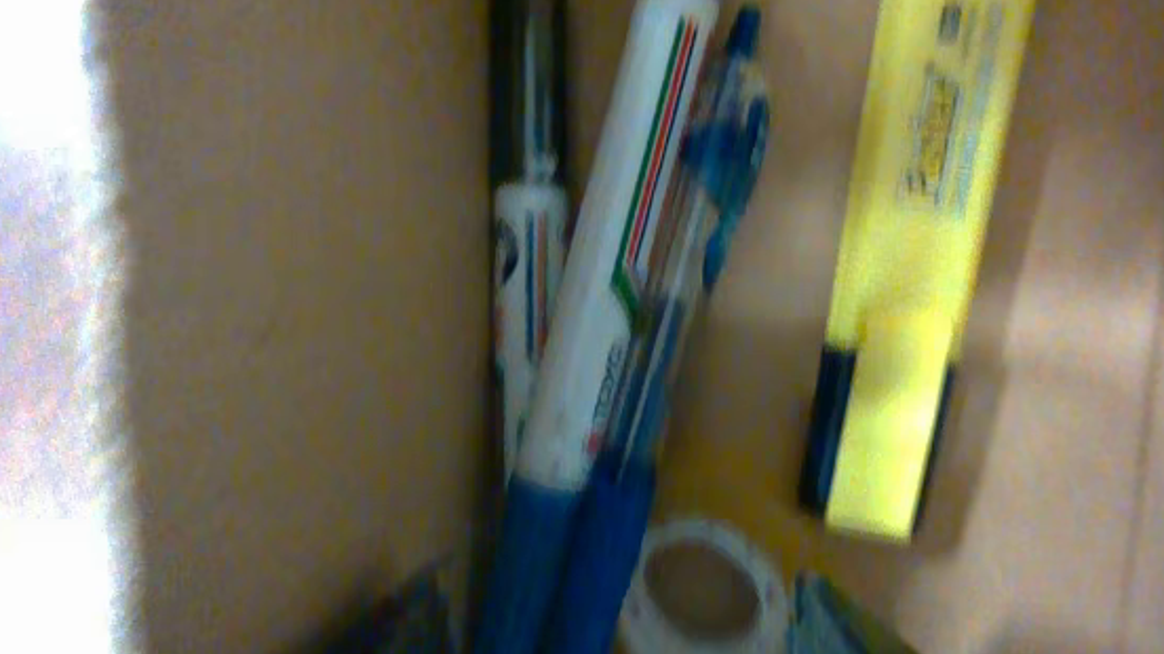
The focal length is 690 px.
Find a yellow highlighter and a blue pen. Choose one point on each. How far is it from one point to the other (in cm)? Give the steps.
Yellow highlighter: at (952, 34), depth ~ 12.0 cm
Blue pen: at (726, 133), depth ~ 12.8 cm
Offset in the image plane ~ 4.2 cm
Depth offset = 12.8 - 12.0 = 0.8 cm
Total distance = sqrt(offset in the image plane**2 + depth offset**2) = sqrt(4.2**2 + 0.8**2) = 4.3 cm
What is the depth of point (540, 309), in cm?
13.1
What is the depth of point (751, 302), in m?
0.143
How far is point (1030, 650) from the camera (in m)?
0.144
